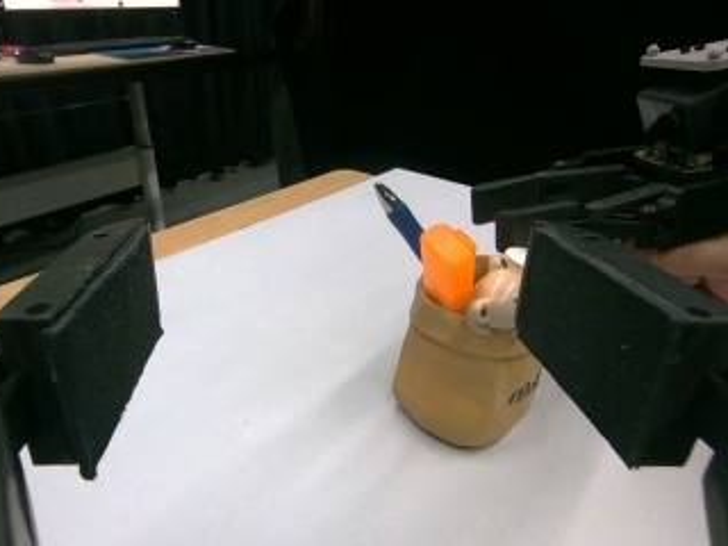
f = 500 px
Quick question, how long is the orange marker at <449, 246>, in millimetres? ~40 mm
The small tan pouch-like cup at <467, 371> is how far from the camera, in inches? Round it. ~10 in
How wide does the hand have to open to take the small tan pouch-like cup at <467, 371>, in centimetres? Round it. ~7 cm
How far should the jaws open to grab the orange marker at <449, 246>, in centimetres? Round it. ~2 cm
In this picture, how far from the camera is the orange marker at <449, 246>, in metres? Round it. ~0.22 m
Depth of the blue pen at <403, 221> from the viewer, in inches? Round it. ~10 in
